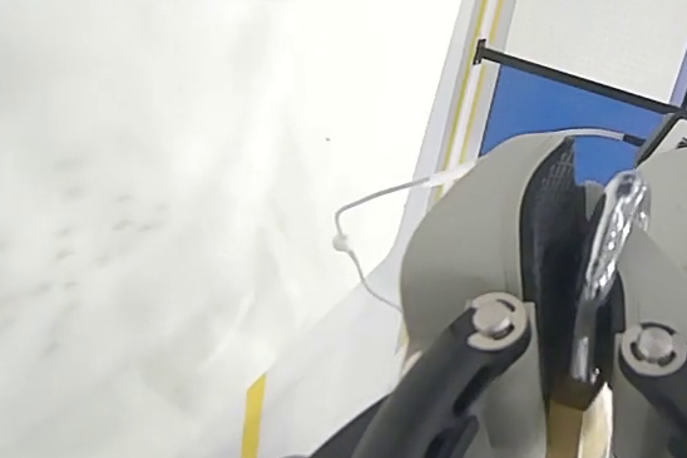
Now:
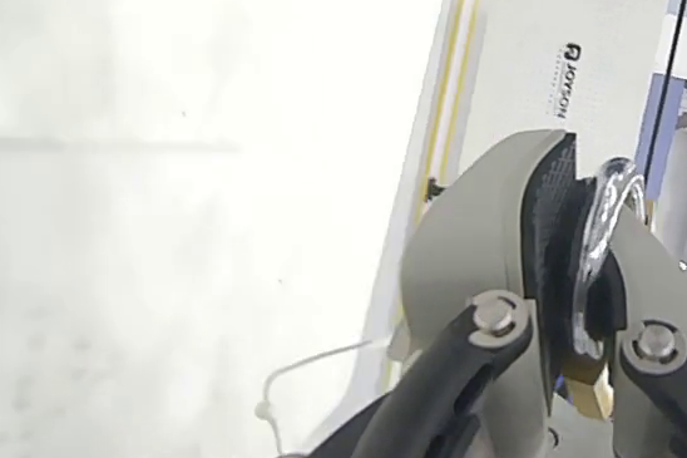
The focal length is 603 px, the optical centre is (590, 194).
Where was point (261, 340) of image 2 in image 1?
[308, 197]
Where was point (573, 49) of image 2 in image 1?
out of view
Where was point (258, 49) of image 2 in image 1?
out of view
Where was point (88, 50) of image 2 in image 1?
out of view
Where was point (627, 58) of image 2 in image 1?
out of view
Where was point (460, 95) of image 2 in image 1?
out of view
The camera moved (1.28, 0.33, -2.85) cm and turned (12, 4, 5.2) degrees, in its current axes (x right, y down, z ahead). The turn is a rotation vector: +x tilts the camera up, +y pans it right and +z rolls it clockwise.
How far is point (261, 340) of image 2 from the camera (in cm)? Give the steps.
Same point in image 1: (308, 197)
Lens distortion: too large to triangulate
Estimated depth ≈ 45.6 cm
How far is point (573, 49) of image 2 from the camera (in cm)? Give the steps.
Same point in image 1: out of view, so can't triangulate
Estimated depth ≈ 320.9 cm
